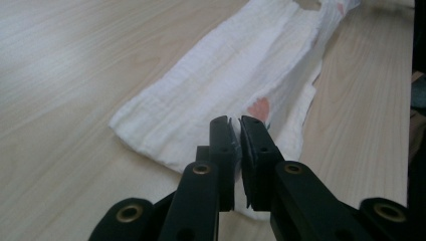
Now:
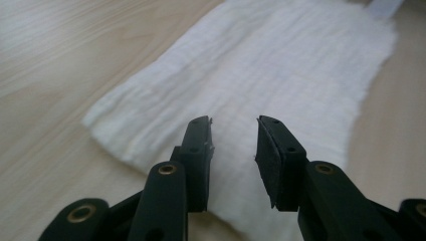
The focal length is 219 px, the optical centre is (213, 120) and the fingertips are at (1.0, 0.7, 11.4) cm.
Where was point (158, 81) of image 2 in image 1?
[164, 92]
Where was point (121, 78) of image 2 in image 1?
[135, 91]
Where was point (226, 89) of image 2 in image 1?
[218, 96]
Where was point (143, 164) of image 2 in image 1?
[153, 153]
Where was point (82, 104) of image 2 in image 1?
[107, 114]
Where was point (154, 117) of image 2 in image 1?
[161, 119]
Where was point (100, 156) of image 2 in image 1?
[122, 151]
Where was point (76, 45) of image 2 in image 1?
[101, 70]
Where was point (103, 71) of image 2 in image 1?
[122, 87]
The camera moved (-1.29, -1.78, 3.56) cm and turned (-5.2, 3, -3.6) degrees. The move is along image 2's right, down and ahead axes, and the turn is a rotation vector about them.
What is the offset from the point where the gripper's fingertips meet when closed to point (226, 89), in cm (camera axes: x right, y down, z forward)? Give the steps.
In image 1: (218, 96)
Lens distortion: small
Without the rotation = (218, 96) rotated by (5.2, -3, 3.6) degrees = (209, 76)
Shift in x = 209 - 226 = -17 px
Pixels from centre = 209 - 213 = -4 px
Depth = (focal length * move right - pixels from centre * move ahead) / shift = (219 * (-1.29) - (-4) * 3.56) / (-17) = (-282.51 - (-14.24)) / (-17) = -268.27 / (-17) = 15.8 cm
Right of the camera = (x - centre x) * depth / focal length = (226 - 213) * 15.8 / 219 = 0.9 cm
Down from the camera = (y - centre y) * depth / focal length = (89 - 120) * 15.8 / 219 = -2.2 cm
From the fingertips = (right, down, depth) - fingertips = (0.9, -2.2, 15.8) - (1.0, 0.7, 11.4) = (-0.1, -2.9, 4.4) cm
Between the fingers? no
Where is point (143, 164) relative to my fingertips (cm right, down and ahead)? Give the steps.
In image 1: (153, 153)
Lens distortion: small
Without the rotation = (153, 153) rotated by (5.2, -3, 3.6) degrees = (140, 129)
Shift in y = 129 - 164 = -35 px
Pixels from centre = 129 - 120 = 9 px
Depth = (focal length * move down - pixels from centre * move ahead) / shift = (219 * (-1.78) - 9 * 3.56) / (-35) = (-389.82 - 32.04) / (-35) = -421.86 / (-35) = 12.1 cm
Right of the camera = (x - centre x) * depth / focal length = (143 - 213) * 12.1 / 219 = -3.9 cm
Down from the camera = (y - centre y) * depth / focal length = (164 - 120) * 12.1 / 219 = 2.4 cm
From the fingertips = (right, down, depth) - fingertips = (-3.9, 2.4, 12.1) - (1.0, 0.7, 11.4) = (-4.9, 1.7, 0.7) cm
Between the fingers? no
